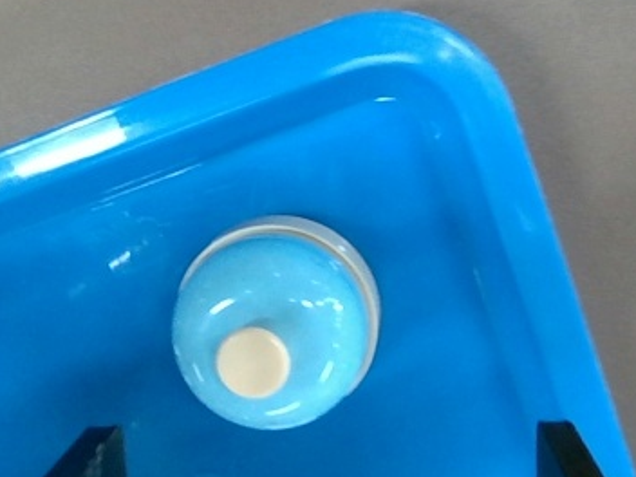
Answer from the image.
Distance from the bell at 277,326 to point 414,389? ~6.4 cm
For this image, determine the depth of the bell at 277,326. 19.5 cm, roughly.
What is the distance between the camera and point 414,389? 23.4 cm, roughly.
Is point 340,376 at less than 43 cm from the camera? yes
